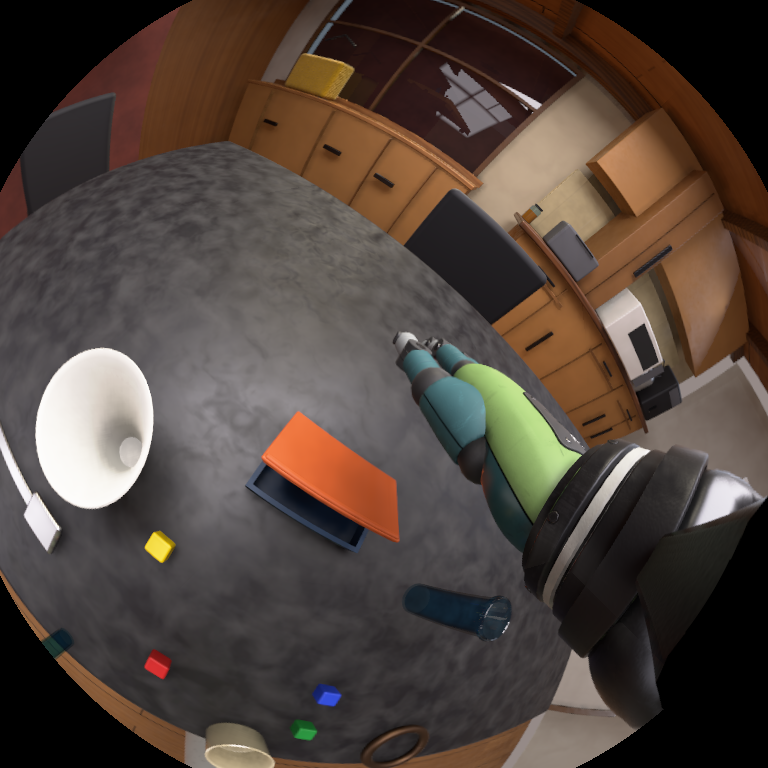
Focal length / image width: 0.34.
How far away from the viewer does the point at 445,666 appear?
0.658 ft

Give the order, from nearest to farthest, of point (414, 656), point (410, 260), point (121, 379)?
point (121, 379) → point (414, 656) → point (410, 260)

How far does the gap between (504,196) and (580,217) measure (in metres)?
0.658

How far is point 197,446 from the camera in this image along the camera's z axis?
0.678ft

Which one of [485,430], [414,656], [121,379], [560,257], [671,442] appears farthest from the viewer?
[671,442]

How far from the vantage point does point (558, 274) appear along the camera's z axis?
51.41 inches

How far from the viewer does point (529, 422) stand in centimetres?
8.1

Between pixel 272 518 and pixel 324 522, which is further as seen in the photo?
pixel 324 522

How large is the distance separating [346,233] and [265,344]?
35.5cm

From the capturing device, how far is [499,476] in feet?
0.246

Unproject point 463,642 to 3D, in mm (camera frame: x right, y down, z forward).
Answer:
(118, 383, 232)

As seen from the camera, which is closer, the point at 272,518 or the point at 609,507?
the point at 609,507

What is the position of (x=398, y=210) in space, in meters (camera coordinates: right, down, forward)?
(0.115, -1.373, 1.729)

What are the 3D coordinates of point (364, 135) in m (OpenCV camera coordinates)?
(-0.150, -1.910, 1.332)

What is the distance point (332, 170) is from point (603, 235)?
2210 millimetres

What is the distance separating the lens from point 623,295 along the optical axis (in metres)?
1.197

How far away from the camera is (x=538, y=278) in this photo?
25.90 inches

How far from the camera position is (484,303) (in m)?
0.800

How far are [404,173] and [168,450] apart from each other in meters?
2.131

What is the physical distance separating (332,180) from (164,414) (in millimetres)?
2320

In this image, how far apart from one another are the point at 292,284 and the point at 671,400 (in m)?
2.811

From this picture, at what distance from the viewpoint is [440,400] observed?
0.109 m

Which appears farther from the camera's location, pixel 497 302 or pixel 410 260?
pixel 497 302
